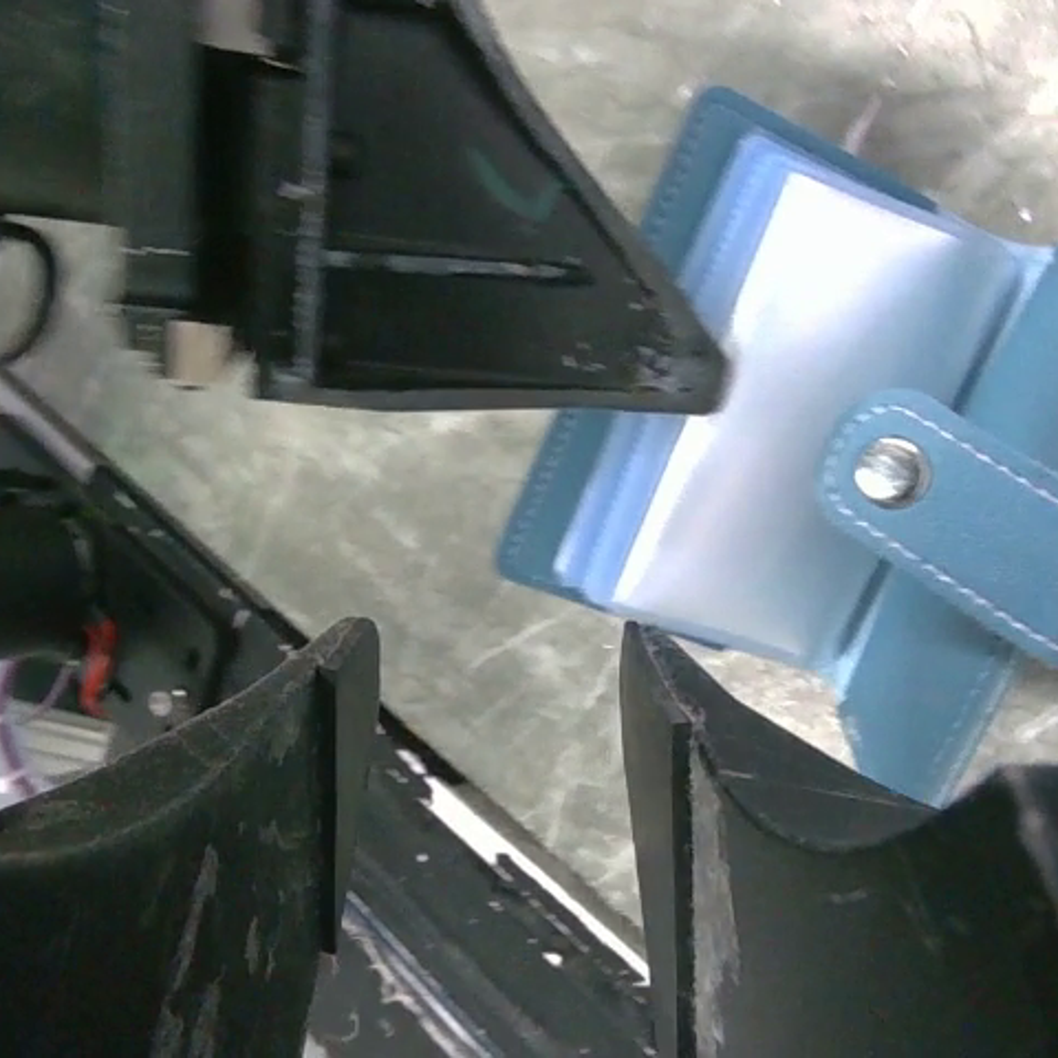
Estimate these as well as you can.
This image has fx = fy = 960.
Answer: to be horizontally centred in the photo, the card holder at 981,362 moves left.
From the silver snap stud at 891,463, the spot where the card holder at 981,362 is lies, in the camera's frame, 33 millimetres right, 23 millimetres up and 40 millimetres forward.
